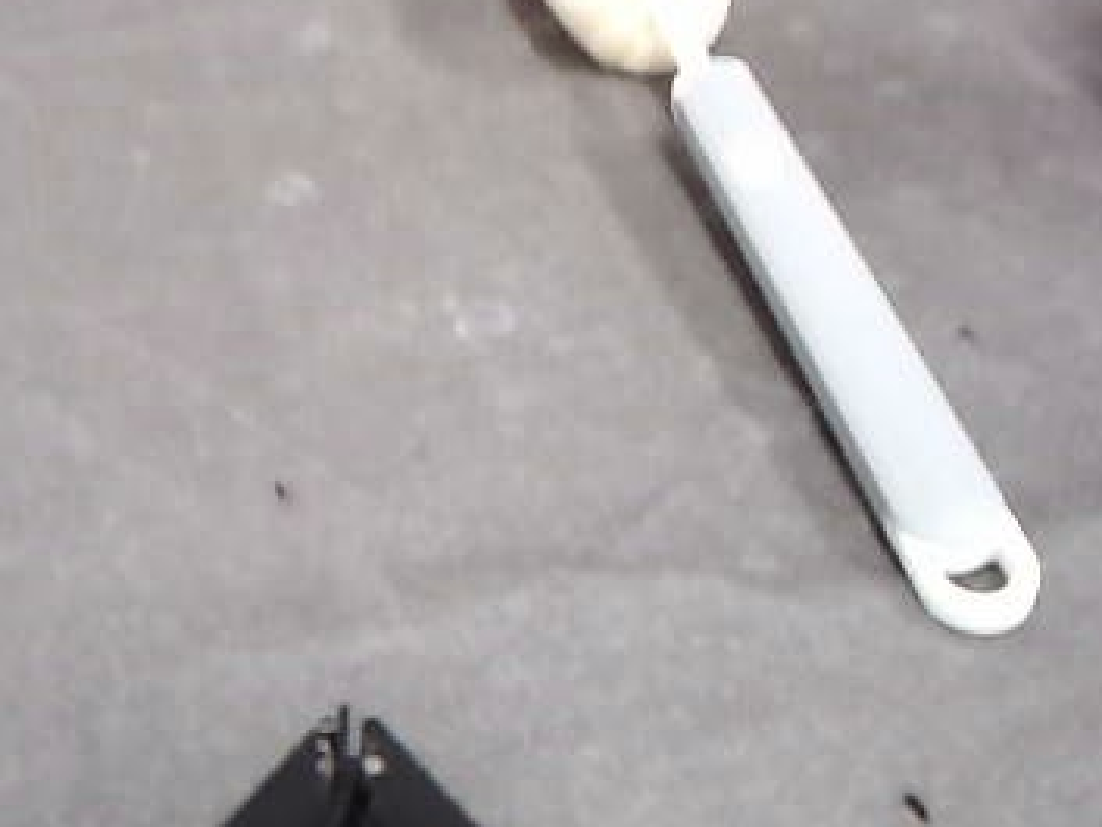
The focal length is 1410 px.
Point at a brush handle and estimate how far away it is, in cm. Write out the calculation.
Position in the image: (938, 504)
Opposite edges: (807, 373), (899, 321)
Size in the image = √((899 - 807)² + (373 - 321)²) = 106 px
True size ≈ 1.9 cm
Distance from the camera = focal length × true size / size in the image = 1410 × 1.9 / 106 = 25.3 cm
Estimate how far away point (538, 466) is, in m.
0.273
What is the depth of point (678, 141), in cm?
35.9
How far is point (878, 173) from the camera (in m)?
0.342
